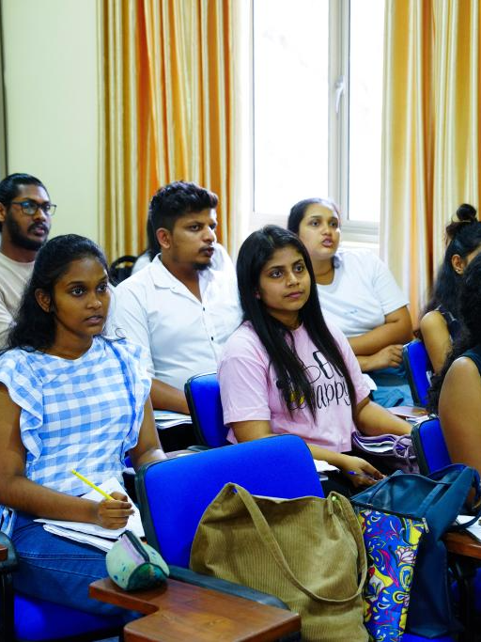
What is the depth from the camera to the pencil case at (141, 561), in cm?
178.2
